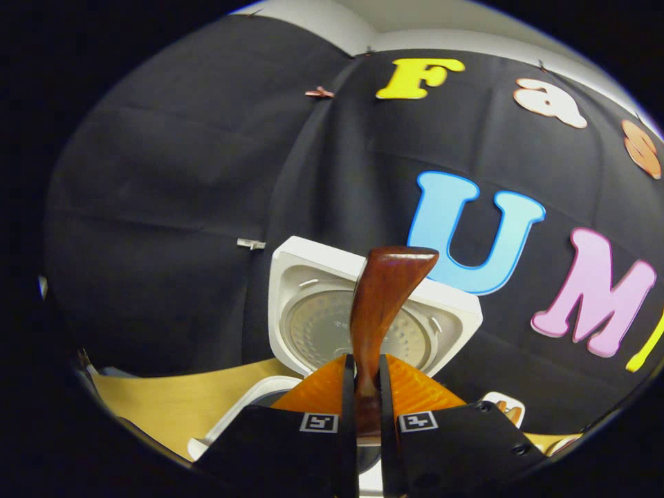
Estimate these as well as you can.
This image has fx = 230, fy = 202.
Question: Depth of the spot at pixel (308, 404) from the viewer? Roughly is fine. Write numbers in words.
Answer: Seven centimetres

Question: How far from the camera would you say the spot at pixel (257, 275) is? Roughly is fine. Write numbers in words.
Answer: Seventy-four centimetres

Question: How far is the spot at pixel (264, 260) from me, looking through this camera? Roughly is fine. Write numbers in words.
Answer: Seventy-two centimetres

